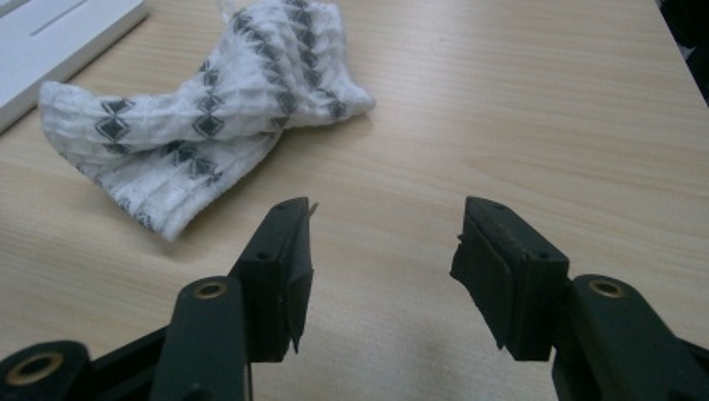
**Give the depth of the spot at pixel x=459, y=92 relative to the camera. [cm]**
22.1 cm

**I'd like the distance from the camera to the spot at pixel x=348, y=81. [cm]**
20.3 cm

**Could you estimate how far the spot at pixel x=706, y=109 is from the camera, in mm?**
207 mm

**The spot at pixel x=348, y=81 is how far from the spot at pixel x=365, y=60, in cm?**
5.0 cm

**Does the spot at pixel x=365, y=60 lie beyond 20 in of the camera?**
no

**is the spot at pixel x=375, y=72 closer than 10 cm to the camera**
no

